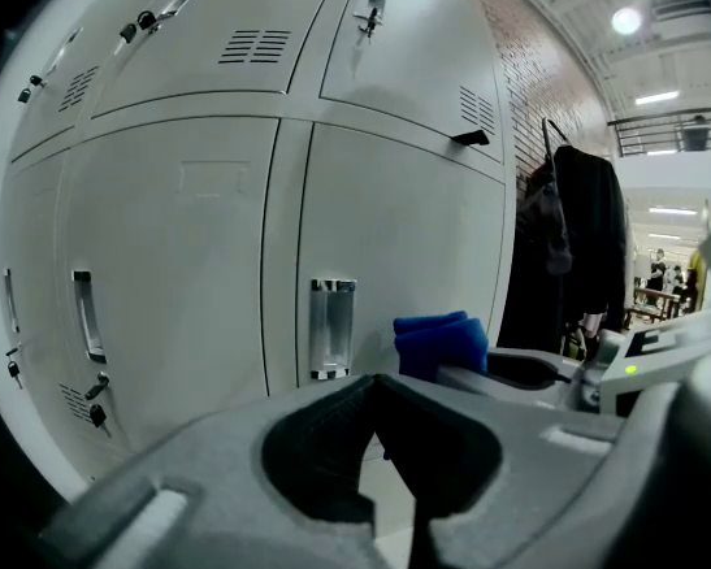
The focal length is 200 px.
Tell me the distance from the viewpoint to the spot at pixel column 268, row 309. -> 6.9 in.
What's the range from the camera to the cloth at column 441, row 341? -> 5.7 in.
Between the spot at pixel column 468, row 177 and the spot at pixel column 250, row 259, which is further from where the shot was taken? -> The spot at pixel column 468, row 177.
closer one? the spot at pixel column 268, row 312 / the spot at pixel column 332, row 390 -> The spot at pixel column 332, row 390.
